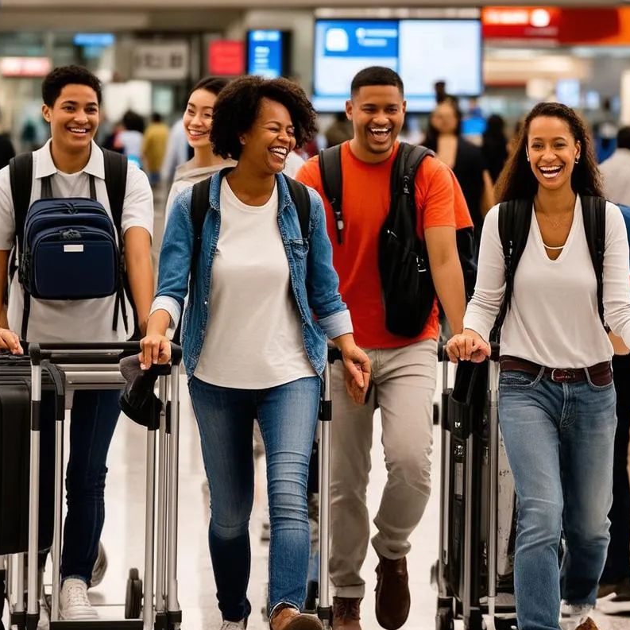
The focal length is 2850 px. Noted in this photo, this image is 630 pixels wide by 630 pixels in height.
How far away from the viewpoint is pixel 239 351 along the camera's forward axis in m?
8.15

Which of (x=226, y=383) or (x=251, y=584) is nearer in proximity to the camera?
(x=226, y=383)

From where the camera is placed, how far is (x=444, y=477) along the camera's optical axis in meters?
9.19

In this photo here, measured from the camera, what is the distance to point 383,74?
9.10 meters

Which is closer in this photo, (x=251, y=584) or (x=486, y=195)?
(x=251, y=584)

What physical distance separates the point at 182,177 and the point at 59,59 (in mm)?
41669

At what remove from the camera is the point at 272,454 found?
8195 mm

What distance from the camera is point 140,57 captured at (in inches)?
1558

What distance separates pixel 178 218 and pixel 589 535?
1.52m

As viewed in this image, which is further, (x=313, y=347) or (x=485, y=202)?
(x=485, y=202)

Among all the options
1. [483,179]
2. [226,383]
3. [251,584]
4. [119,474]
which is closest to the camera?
[226,383]

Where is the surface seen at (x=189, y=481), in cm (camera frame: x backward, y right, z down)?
(-1401, -62, 82)

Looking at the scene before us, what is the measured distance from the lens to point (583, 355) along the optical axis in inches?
322

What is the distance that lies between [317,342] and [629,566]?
2.50 meters

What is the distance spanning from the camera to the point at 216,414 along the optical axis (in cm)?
829

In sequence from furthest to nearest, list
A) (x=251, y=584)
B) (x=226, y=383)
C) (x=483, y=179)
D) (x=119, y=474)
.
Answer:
(x=483, y=179)
(x=119, y=474)
(x=251, y=584)
(x=226, y=383)

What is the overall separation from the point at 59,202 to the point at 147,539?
113 centimetres

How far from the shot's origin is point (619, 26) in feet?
159

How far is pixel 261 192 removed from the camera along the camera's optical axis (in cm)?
835

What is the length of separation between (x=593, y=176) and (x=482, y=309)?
0.58 metres

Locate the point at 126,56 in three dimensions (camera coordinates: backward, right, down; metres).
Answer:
(-47.15, -3.11, -4.28)

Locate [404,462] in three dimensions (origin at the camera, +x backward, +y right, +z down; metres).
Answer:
(-8.92, 0.28, 0.46)

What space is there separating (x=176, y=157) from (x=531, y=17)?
19.1 m
